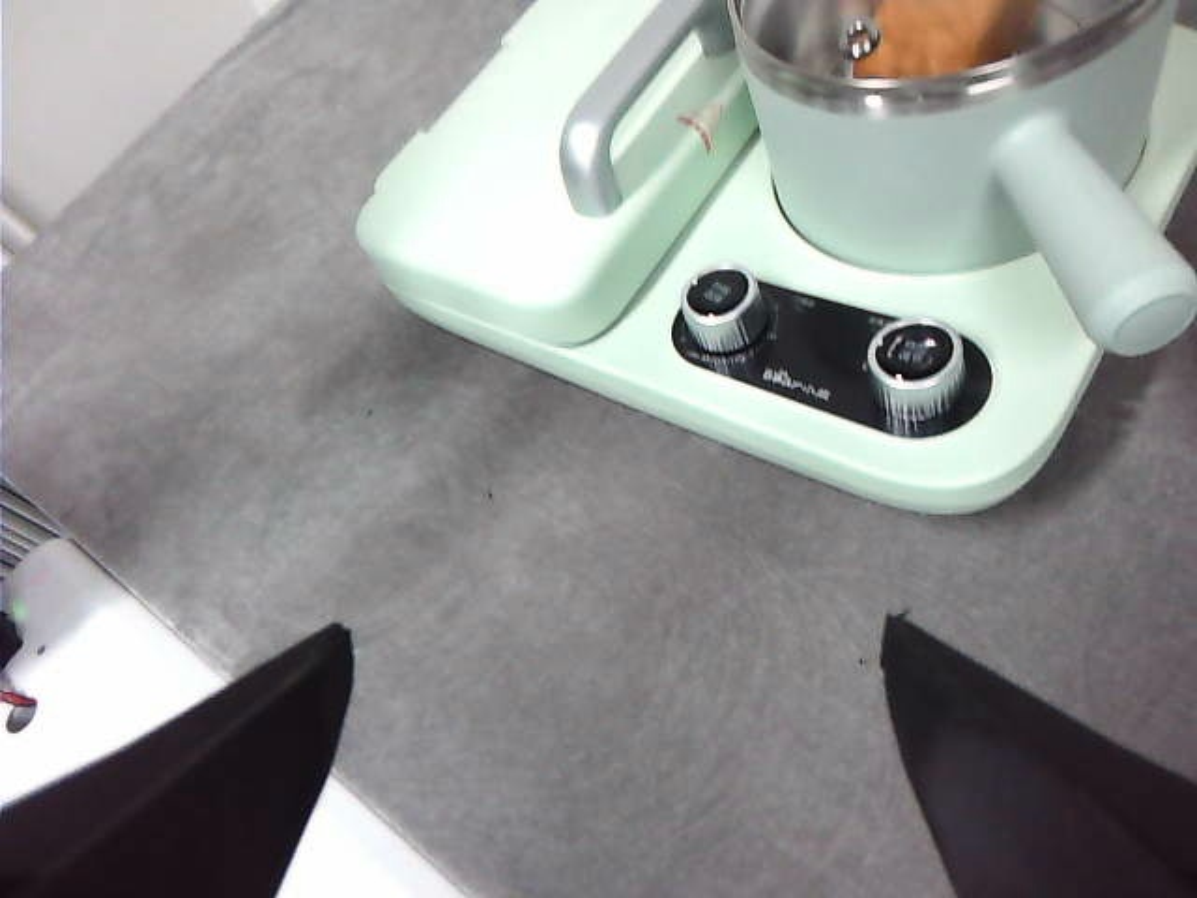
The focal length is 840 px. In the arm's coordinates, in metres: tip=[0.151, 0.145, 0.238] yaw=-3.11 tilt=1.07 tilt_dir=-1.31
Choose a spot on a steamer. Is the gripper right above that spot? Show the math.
Steamer: pixel (936, 161)
Where the gripper would land: below the picture
Offset right in the picture: about 0.082 m
Offset up in the picture: about 0.211 m
Picture right, in the arm's axes = (cos(yaw), sin(yaw)) = (cos(-3.11), sin(-3.11)) = (-1.000, -0.032)
Picture up, in the arm's axes = (-sin(yaw), cos(yaw)) = (0.032, -1.000)
Move = offset right * picture right + offset up * picture up = 0.082 * (-1.000, -0.032) + 0.211 * (0.032, -1.000) = (-0.075, -0.214) m
Target = tip + move = (0.151, 0.145) + (-0.075, -0.214) = (0.076, -0.069) m
Distance to move = sqrt((-0.075)^2 + (-0.214)^2) = 0.227 m
Lined up (within 0.02 m)? 0.227 >= 0.02, so no
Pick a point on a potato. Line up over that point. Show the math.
Potato: pixel (943, 28)
Where the gripper would land: below the picture
Offset right in the picture: about 0.095 m
Offset up in the picture: about 0.253 m
Picture right, in the arm's axes = (cos(yaw), sin(yaw)) = (cos(-3.11), sin(-3.11)) = (-1.000, -0.032)
Picture up, in the arm's axes = (-sin(yaw), cos(yaw)) = (0.032, -1.000)
Move = offset right * picture right + offset up * picture up = 0.095 * (-1.000, -0.032) + 0.253 * (0.032, -1.000) = (-0.087, -0.256) m
Target = tip + move = (0.151, 0.145) + (-0.087, -0.256) = (0.064, -0.111) m
Distance to move = sqrt((-0.087)^2 + (-0.256)^2) = 0.270 m
Lined up to begin with (within 0.02 m)? 0.270 >= 0.02, so no
